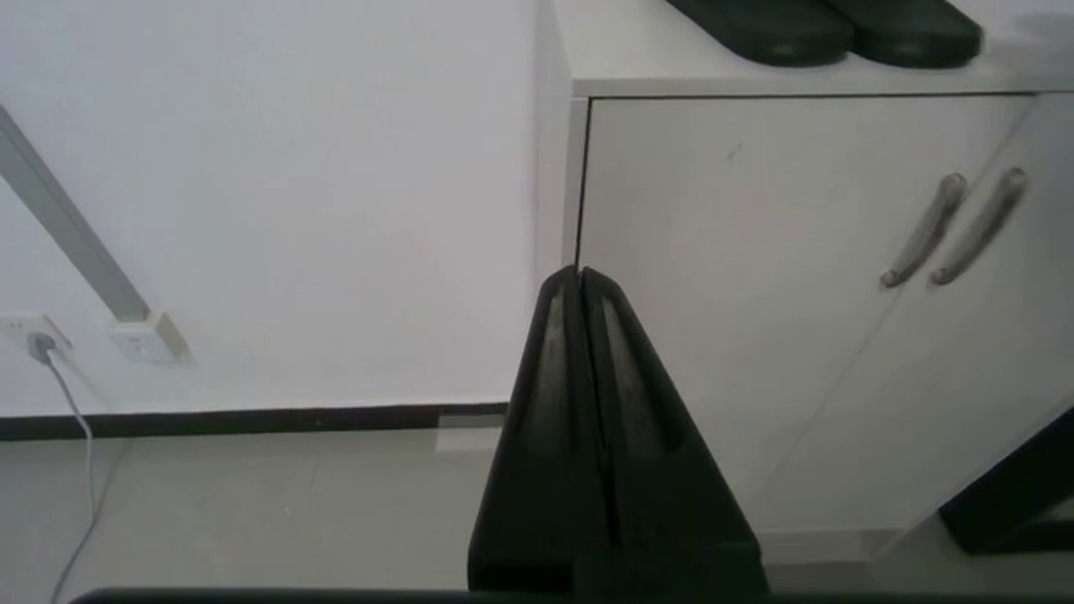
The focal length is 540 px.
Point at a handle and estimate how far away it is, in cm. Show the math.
Pixel: (927, 237)
Edges: (893, 286), (962, 177)
Span in the image = sqrt((962 - 893)^2 + (286 - 177)^2) = 129 px
Physical span ≈ 7.9 cm
Distance from the camera = focal length * physical span / span in the image = 540 * 7.9 / 129 = 33.1 cm
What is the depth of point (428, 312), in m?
0.73
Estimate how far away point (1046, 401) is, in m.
0.49
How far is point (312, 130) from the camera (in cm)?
54.6
